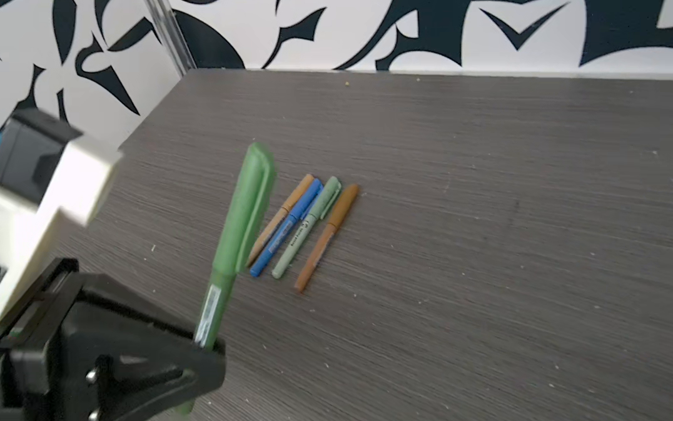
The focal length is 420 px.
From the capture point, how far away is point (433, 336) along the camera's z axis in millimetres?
390

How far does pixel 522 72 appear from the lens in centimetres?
61.8

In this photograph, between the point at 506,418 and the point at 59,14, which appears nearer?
the point at 506,418

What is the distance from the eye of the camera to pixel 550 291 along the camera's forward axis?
40.2 cm

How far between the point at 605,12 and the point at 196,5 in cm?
59.6

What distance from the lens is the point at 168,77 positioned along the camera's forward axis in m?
0.844

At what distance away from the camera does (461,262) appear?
432 mm

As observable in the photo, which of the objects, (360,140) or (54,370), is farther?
(360,140)

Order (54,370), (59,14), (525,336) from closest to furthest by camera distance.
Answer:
(54,370) → (525,336) → (59,14)

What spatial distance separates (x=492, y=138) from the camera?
52.9 cm

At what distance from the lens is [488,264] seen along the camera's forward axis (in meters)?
0.427

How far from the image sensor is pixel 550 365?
1.199 ft

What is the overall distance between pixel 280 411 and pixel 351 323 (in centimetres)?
9.9

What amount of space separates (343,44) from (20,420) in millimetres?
658

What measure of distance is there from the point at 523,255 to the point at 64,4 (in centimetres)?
73.6

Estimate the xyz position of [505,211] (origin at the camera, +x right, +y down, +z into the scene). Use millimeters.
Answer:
(149, 1, 461)

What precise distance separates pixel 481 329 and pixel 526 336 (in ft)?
0.097

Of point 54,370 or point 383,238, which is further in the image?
point 383,238

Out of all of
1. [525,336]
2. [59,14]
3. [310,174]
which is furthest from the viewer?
[59,14]

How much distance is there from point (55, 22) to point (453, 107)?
2.054 feet

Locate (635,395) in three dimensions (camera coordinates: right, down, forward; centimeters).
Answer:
(18.7, 11.4, 34.8)

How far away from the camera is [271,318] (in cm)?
42.1

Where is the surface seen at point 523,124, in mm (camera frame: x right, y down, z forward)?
(189, -87, 533)
